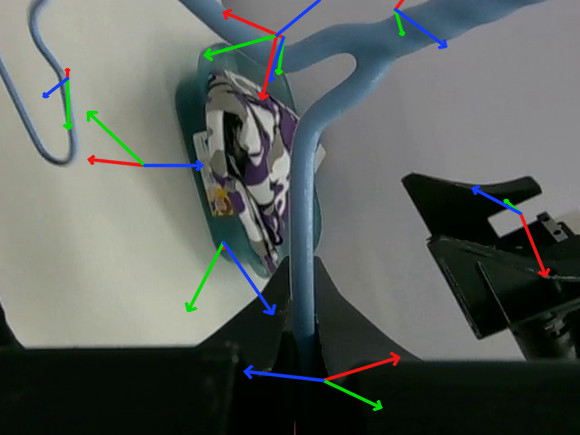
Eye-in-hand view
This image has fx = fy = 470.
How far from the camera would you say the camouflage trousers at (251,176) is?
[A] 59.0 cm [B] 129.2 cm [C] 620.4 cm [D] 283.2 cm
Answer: A
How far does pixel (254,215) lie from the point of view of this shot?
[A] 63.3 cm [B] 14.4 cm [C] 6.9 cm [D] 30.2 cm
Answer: A
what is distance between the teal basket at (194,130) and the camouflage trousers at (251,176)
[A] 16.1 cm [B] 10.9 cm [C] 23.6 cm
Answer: A
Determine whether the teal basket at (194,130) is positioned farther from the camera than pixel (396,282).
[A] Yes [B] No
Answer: B
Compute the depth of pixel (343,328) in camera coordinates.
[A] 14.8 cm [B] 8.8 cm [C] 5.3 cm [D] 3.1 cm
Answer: B
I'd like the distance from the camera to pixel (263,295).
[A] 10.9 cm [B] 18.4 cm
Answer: A
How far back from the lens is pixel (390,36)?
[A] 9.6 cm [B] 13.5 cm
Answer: A
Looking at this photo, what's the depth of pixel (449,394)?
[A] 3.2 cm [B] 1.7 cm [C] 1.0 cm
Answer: A
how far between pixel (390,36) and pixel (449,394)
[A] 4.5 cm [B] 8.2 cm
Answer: B
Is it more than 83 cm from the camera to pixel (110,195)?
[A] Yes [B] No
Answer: B
